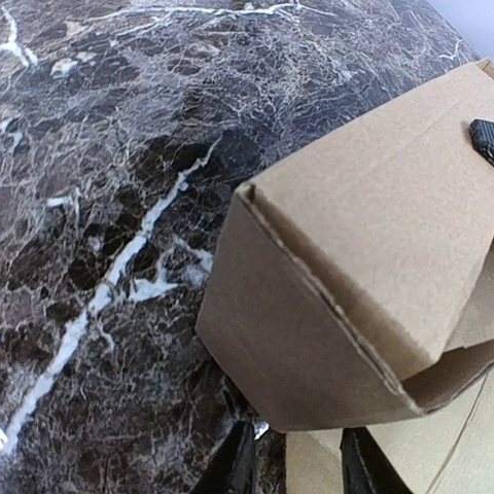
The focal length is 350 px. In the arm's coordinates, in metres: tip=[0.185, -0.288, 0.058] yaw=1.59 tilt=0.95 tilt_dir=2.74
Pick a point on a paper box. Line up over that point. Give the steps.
Paper box: pixel (386, 227)
Going straight down, the gripper lands at: (244, 424)
Gap right in the picture: about -0.004 m
Gap up in the picture: about 0.045 m
Picture right, in the arm's axes = (cos(yaw), sin(yaw)) = (cos(1.59), sin(1.59)) = (-0.019, 1.000)
Picture up, in the arm's axes = (-sin(yaw), cos(yaw)) = (-1.000, -0.019)
Move = gap right * picture right + gap up * picture up = -0.004 * (-0.019, 1.000) + 0.045 * (-1.000, -0.019) = (-0.045, -0.005) m
Goal = tip + move = (0.185, -0.288) + (-0.045, -0.005) = (0.140, -0.293) m
Length of the move = sqrt((-0.045)^2 + (-0.005)^2) = 0.045 m
Already lined up (within 0.02 m)? 0.045 >= 0.02, so no
